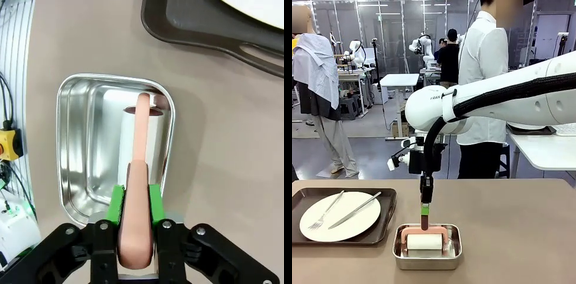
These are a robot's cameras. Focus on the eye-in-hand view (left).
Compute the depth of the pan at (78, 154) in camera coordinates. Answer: 273 mm.
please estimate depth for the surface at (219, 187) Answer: 242 mm.
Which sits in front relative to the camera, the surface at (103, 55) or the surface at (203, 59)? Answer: The surface at (203, 59).
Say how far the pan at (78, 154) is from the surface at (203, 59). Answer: 192 mm.
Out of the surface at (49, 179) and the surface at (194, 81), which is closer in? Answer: The surface at (194, 81).
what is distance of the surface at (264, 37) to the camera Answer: 183 mm.
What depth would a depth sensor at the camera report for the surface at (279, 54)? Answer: 179 mm.
